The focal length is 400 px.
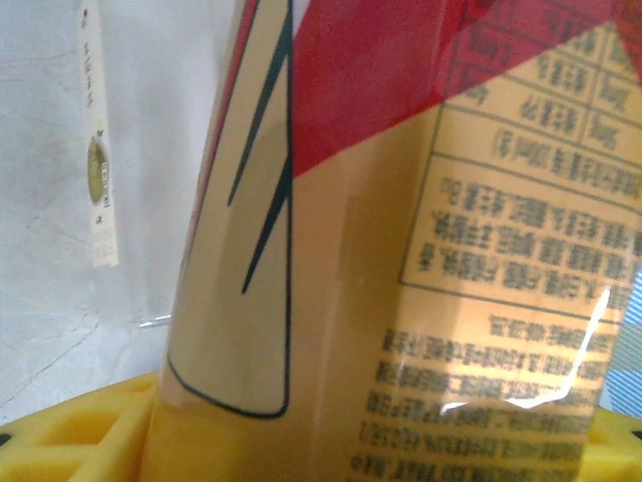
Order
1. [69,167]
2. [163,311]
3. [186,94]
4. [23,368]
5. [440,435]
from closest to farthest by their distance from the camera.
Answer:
1. [440,435]
2. [23,368]
3. [69,167]
4. [163,311]
5. [186,94]

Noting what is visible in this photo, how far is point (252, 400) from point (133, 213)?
186 millimetres

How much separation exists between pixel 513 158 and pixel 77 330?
0.667 ft

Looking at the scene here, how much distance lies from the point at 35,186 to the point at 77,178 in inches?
0.73

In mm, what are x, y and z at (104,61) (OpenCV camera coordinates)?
(-115, -98, 212)

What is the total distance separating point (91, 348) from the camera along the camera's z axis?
0.191 meters

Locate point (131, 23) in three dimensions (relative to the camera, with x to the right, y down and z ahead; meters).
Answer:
(-0.106, -0.126, 0.226)

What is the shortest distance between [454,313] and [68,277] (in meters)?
0.194

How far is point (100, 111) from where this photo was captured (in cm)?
20.8

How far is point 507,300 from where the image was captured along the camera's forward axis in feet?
0.169

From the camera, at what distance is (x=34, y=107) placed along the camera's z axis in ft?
0.612

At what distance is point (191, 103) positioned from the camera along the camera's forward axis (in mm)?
247

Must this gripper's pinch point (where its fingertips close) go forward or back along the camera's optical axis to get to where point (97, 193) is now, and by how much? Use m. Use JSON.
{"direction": "forward", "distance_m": 0.109}

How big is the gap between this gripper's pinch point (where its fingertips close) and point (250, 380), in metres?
0.041

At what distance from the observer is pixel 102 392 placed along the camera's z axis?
7.7 cm

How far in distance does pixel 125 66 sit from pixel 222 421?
0.226 meters

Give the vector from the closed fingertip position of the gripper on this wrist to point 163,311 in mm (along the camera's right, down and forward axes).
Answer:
(-86, 4, 126)

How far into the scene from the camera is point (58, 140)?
0.192 meters

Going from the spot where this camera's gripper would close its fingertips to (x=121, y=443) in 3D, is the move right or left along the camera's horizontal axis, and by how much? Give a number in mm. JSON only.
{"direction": "left", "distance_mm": 30}

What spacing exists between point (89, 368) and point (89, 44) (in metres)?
0.168

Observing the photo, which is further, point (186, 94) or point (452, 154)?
point (186, 94)

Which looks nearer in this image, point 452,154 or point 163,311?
point 452,154

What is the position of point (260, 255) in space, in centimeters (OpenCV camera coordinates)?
(-0.8, 0.2, 5.7)

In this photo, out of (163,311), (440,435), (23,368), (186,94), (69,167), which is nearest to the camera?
(440,435)

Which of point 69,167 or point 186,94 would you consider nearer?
point 69,167

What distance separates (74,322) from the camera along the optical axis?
18.7 centimetres

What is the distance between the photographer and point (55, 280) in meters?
0.184
